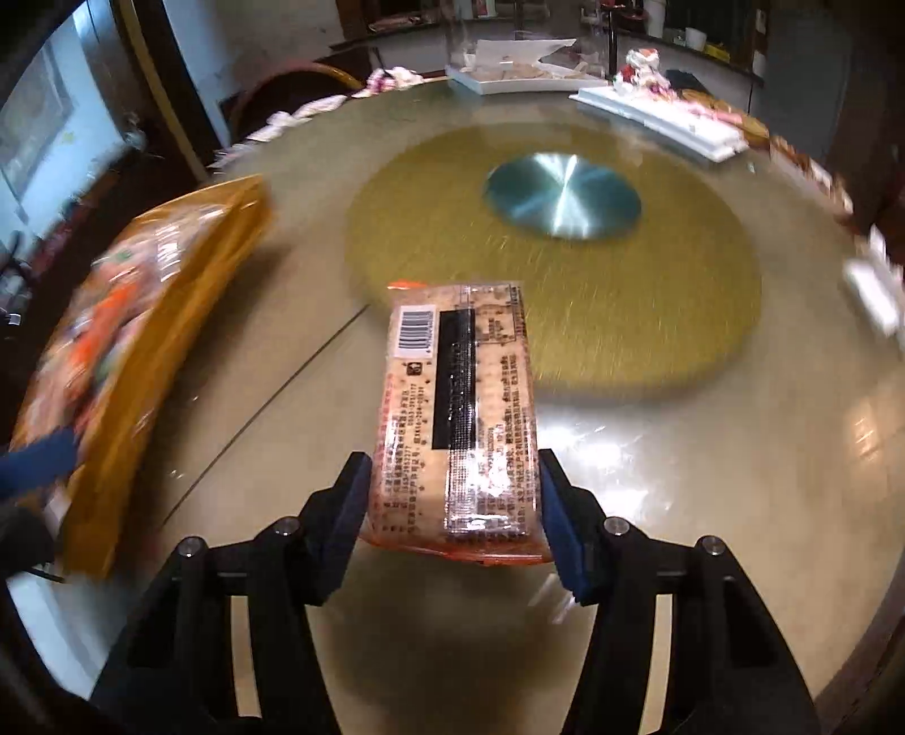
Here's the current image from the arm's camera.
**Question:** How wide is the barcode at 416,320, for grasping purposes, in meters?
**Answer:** 0.014 meters

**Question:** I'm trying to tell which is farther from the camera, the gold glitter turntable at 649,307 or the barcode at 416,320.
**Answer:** the gold glitter turntable

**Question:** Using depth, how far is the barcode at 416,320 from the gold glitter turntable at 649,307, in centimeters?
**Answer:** 12.9 centimeters

